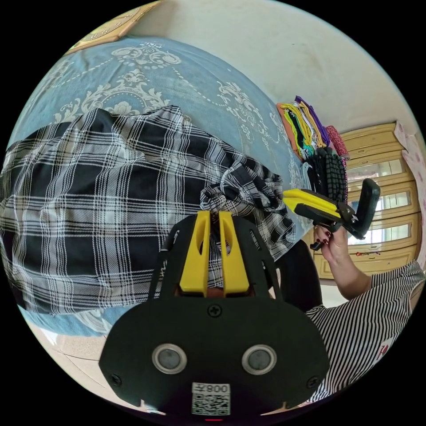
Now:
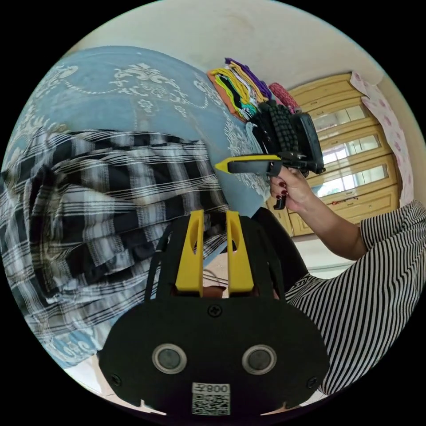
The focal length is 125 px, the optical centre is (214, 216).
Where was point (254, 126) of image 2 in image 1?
[309, 167]
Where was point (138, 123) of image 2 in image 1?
[243, 146]
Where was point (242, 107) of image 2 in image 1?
[303, 147]
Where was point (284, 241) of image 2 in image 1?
[314, 272]
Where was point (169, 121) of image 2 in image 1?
[260, 151]
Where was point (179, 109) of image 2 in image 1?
[264, 142]
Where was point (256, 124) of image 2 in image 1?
[311, 165]
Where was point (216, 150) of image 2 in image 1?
[284, 184]
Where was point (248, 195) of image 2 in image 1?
[296, 230]
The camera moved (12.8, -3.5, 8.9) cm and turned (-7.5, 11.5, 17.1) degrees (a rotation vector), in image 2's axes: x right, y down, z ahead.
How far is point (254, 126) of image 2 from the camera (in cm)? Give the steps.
Match in image 1: (309, 167)
Lens distortion: too large to triangulate
Estimated depth ≈ 59.8 cm
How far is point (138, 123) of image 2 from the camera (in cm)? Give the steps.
Match in image 1: (243, 146)
Lens distortion: too large to triangulate
Estimated depth ≈ 20.8 cm
